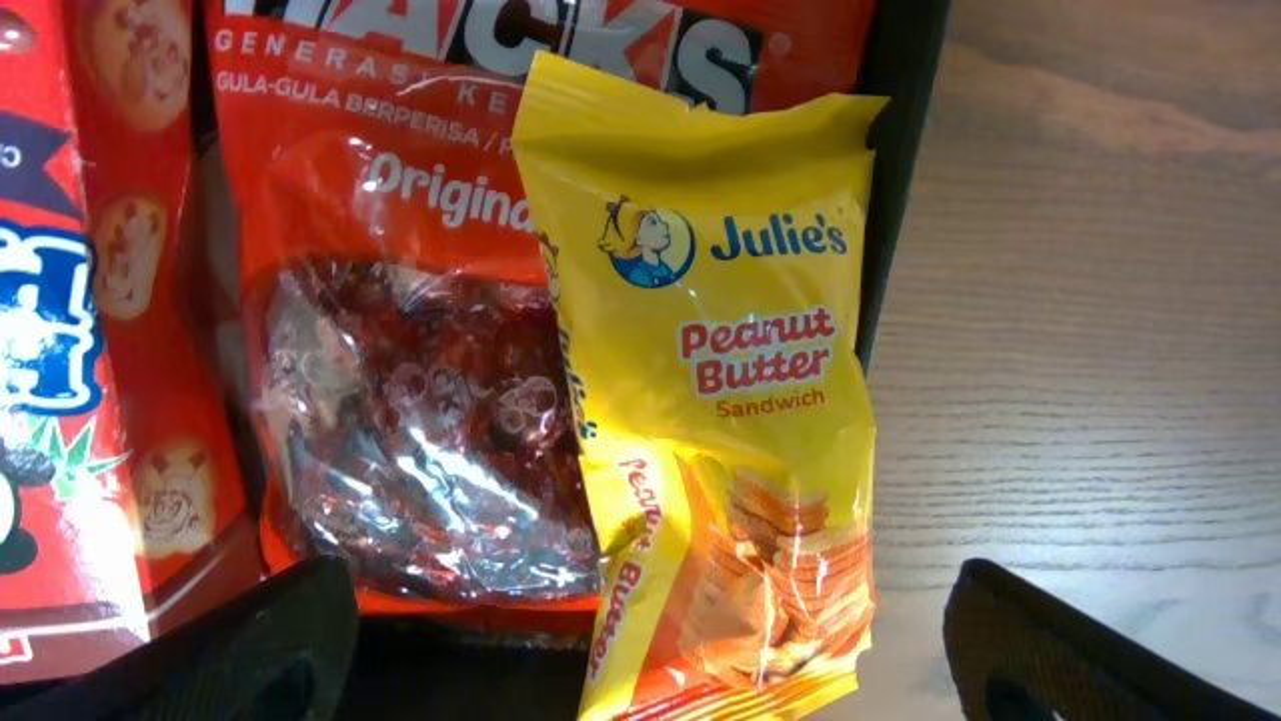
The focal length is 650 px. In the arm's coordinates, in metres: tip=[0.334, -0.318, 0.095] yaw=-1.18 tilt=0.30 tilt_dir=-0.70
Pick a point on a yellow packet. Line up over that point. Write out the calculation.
Yellow packet: at (701, 207)
Spot straight below the gripper: (614, 532)
Offset right in the image ≈ 0.012 m
Offset up in the image ≈ 0.053 m
Image right, in the arm's axes = (cos(yaw), sin(yaw)) = (cos(-1.18), sin(-1.18)) = (0.381, -0.925)
Image up, in the arm's axes = (-sin(yaw), cos(yaw)) = (0.925, 0.381)
Move = offset right * image right + offset up * image up = 0.012 * (0.381, -0.925) + 0.053 * (0.925, 0.381) = (0.054, 0.009) m
New position = tip + move = (0.334, -0.318) + (0.054, 0.009) = (0.388, -0.309) m
Distance to move = sqrt(0.054^2 + 0.009^2) = 0.055 m
Lined up before moving (within 0.02 m)? 0.055 >= 0.02, so no
